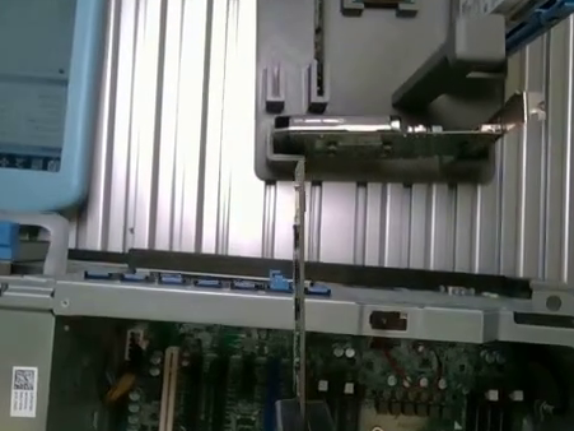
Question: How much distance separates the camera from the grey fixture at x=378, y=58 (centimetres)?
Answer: 43.8 cm or so.

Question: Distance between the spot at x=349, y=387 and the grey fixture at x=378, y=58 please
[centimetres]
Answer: About 27.5 cm, straight-line.

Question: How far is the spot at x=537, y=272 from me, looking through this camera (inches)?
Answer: Its depth is about 17.4 in.

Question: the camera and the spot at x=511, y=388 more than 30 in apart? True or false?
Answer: False

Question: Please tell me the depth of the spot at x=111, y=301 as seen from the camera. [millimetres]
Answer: The depth is 250 mm.

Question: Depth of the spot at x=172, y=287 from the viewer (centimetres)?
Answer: Roughly 25.8 cm from the viewpoint.

